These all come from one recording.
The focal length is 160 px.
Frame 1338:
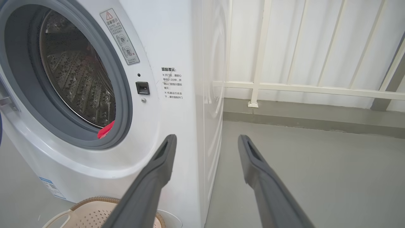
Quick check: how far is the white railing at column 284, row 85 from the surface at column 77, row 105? Roughly 119.1 cm.
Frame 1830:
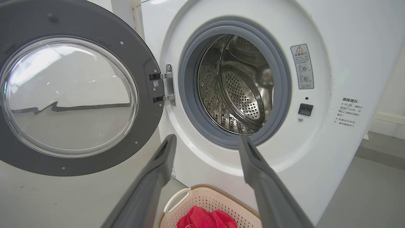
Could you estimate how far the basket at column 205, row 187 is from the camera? Roughly 56.5 cm.
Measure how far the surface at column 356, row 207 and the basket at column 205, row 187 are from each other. Roughly 65.7 cm.
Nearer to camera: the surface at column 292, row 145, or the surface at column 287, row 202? The surface at column 287, row 202.
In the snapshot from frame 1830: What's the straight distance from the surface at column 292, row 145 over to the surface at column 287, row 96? Roughly 11.5 cm.
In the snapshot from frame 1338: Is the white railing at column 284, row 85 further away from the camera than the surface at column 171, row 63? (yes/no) Yes.
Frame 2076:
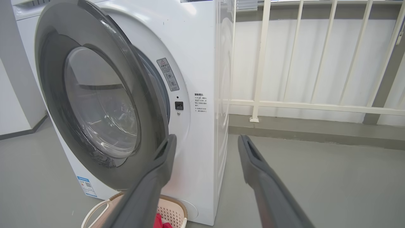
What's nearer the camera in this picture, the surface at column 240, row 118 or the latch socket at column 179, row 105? The latch socket at column 179, row 105.
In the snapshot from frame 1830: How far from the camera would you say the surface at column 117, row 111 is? Roughly 46.4 cm.
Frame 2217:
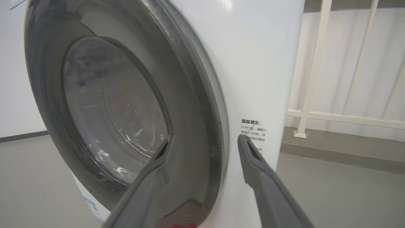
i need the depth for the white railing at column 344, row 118 Roughly 92.3 cm.
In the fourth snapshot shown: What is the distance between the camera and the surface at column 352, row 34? Roughly 81.2 cm.
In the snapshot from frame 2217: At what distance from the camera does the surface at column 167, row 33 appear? Roughly 14.5 cm.
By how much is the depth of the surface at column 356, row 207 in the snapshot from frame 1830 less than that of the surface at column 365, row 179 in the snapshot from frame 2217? 14.7 cm.
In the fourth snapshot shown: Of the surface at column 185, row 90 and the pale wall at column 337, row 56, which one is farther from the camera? The pale wall at column 337, row 56.
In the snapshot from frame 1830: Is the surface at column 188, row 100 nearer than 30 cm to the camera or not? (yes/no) No.
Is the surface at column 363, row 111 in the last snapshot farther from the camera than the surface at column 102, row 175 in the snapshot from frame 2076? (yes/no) Yes.
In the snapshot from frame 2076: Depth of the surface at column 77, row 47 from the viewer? Roughly 38.5 cm.
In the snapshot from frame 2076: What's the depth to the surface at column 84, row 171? Roughly 63.1 cm.
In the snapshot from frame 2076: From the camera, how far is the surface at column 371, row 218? Roughly 58.5 cm.
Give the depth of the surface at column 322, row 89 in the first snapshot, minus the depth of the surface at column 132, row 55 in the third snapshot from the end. 59.3 cm.
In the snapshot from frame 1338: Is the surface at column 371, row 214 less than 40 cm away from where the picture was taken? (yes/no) No.
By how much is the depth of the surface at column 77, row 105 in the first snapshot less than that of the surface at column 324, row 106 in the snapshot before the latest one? 57.5 cm.
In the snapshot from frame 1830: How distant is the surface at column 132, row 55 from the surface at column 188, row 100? Roughly 21.4 cm.
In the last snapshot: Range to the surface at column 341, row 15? Roughly 80.5 cm.
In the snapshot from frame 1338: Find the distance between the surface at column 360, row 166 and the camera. Roughly 73.9 cm.
